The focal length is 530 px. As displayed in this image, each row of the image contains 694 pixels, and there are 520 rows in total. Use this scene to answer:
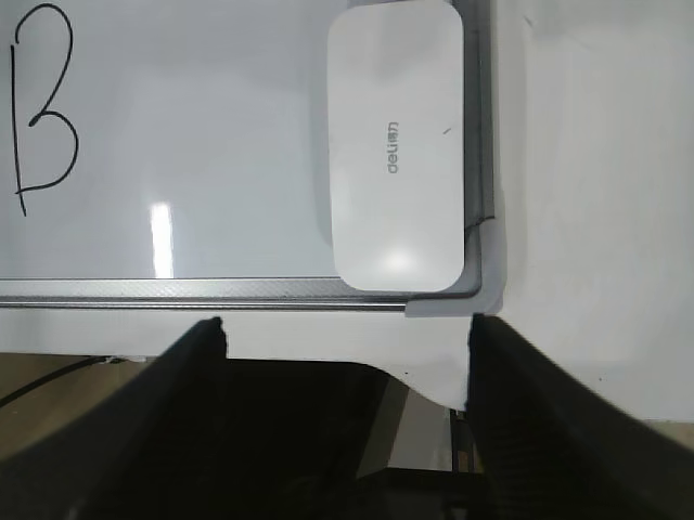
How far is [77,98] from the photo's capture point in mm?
307

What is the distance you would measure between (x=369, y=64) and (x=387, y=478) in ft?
0.755

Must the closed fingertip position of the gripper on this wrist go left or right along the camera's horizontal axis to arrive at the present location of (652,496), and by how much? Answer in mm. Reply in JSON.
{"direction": "right", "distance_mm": 35}

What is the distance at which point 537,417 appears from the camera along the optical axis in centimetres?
8.4

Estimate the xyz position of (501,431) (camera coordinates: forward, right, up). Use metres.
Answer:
(0.100, 0.028, -0.036)

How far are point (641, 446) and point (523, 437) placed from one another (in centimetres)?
2.2

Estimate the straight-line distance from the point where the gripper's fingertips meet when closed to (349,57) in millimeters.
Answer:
163

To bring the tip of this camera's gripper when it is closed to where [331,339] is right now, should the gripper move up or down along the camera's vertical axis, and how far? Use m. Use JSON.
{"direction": "down", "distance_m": 0.030}

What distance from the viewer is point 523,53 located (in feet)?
0.855

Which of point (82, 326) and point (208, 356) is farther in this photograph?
point (82, 326)

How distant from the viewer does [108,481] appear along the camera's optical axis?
0.210ft

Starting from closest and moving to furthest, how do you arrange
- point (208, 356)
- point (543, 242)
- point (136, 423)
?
1. point (136, 423)
2. point (208, 356)
3. point (543, 242)

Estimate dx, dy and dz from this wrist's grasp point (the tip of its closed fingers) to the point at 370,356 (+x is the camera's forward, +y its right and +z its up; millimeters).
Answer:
(172, 13, -39)

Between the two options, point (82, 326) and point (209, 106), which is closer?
point (209, 106)

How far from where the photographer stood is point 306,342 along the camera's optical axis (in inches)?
11.81

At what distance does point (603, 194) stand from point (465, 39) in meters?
0.100

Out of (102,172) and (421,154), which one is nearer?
(421,154)

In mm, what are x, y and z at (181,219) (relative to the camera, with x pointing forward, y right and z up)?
(300, -94, 12)

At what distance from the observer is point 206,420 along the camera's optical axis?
0.343ft

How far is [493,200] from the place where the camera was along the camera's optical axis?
26.2cm

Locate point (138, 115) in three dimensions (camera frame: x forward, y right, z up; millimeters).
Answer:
(300, -118, 70)

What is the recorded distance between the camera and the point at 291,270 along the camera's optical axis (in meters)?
0.289

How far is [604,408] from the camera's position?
82mm

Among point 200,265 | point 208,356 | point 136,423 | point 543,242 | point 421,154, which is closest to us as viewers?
point 136,423

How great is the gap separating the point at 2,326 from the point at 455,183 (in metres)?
0.297

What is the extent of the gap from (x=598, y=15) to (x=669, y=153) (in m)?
0.073
